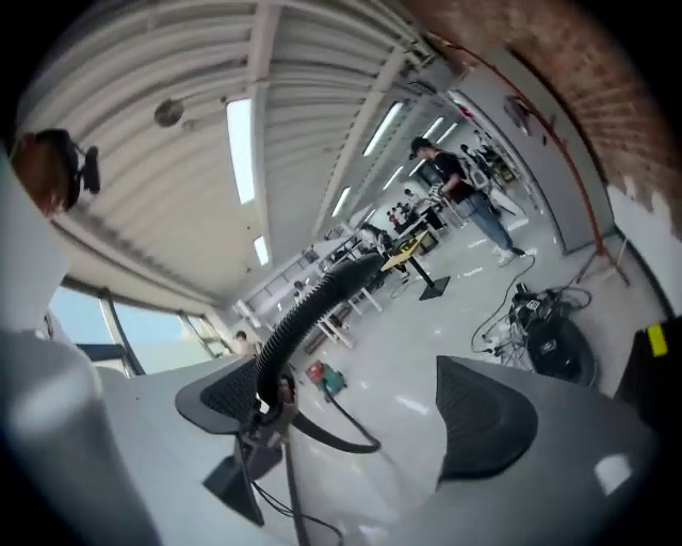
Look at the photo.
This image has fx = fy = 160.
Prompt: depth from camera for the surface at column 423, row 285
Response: around 250cm

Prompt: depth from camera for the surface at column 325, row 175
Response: around 313cm

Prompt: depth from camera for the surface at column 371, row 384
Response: around 153cm

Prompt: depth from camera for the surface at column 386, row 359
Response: around 171cm

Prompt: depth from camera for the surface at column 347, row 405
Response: around 147cm

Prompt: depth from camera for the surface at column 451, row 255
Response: around 248cm

